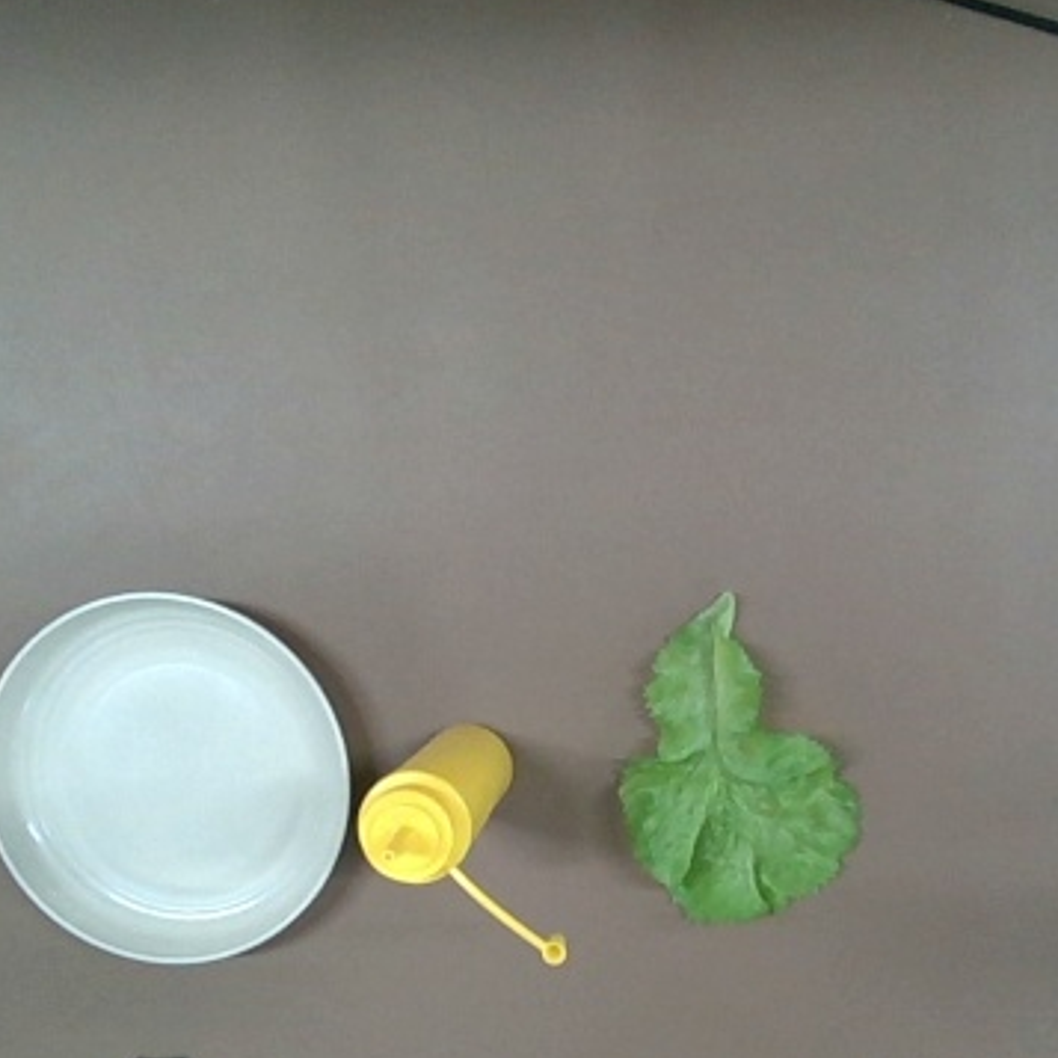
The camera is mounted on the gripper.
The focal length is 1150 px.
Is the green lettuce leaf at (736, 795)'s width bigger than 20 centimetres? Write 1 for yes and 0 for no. 0
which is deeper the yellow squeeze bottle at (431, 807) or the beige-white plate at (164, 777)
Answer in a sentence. The beige-white plate sits farther back.
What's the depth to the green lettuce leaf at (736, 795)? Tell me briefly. Roughly 59.0 centimetres from the viewpoint.
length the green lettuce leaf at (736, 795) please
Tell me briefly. Somewhere around 14.2 centimetres.
